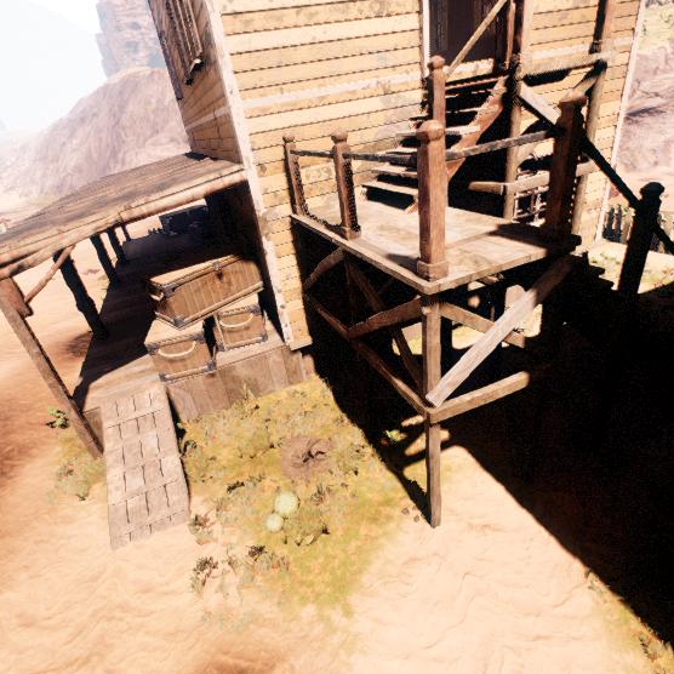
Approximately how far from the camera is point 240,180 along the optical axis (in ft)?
19.3

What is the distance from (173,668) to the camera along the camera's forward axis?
4.02 m

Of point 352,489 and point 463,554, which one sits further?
point 352,489

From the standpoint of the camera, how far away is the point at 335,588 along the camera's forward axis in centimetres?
450

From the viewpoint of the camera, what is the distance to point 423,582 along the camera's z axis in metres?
4.45

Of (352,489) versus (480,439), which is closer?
(352,489)

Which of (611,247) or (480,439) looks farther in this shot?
(611,247)

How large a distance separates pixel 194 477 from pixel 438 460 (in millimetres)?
3879

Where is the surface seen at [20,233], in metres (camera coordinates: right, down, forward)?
(-5.19, -1.69, 6.09)

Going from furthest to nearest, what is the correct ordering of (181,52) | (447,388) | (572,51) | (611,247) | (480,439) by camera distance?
(611,247), (181,52), (572,51), (480,439), (447,388)

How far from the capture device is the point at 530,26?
468 cm

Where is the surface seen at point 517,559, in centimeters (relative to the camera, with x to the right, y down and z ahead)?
(204, 253, 456)

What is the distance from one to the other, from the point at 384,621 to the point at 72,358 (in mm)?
10206

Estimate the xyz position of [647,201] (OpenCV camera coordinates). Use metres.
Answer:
(3.10, -1.36, 4.01)

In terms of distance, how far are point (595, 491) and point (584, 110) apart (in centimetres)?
725

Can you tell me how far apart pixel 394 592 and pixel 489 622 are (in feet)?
3.17

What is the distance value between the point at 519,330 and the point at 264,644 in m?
7.34

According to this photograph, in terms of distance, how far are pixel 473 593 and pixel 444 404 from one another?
216cm

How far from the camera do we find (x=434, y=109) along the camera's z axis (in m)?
4.64

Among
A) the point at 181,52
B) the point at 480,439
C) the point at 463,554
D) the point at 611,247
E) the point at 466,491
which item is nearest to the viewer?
the point at 463,554

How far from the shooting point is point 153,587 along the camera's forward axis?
4767 millimetres

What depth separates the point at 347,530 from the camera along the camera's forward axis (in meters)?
5.09

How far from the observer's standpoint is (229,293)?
23.7ft
